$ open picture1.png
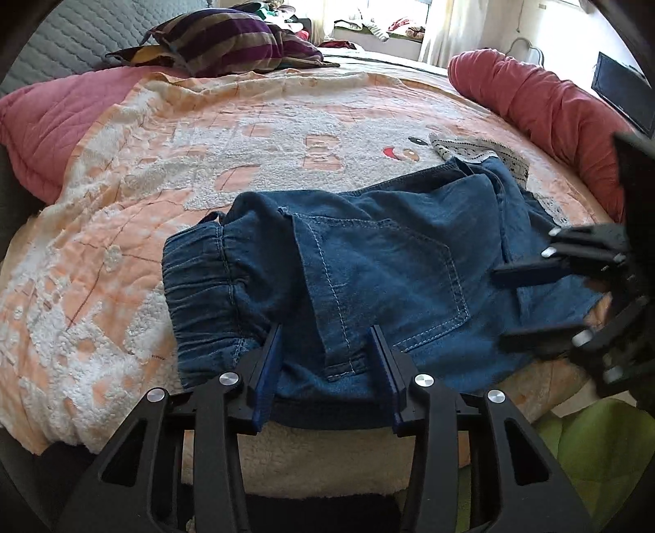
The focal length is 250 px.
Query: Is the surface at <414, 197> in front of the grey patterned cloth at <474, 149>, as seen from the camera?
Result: Yes.
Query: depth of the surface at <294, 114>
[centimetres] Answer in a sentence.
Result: The camera is 36.6 cm from the surface at <294, 114>.
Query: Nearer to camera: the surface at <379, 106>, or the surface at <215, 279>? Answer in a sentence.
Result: Pretty sure it's the surface at <215, 279>.
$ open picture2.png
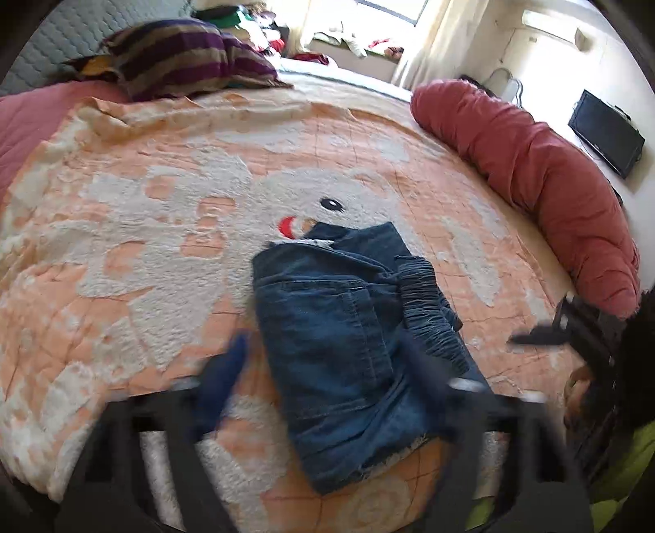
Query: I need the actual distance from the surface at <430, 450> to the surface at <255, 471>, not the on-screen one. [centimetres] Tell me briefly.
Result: Around 14.4 cm, point to point.
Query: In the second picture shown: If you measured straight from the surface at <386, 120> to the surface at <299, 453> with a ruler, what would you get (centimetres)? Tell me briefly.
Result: roughly 79.1 cm
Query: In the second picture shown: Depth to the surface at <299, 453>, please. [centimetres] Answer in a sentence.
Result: It's roughly 12.7 cm from the lens.
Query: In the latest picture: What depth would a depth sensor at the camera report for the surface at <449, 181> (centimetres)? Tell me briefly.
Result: About 51.9 cm.
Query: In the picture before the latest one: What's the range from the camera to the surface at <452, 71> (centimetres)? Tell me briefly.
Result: Close to 63.9 cm.
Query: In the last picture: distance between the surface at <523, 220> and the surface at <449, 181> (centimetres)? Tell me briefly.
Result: Around 29.5 cm.
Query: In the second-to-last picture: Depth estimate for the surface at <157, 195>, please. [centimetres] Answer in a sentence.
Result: The camera is 22.3 cm from the surface at <157, 195>.
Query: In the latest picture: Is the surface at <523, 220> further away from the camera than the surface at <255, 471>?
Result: Yes.
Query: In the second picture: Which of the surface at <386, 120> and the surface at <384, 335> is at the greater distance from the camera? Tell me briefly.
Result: The surface at <386, 120>, I'd say.
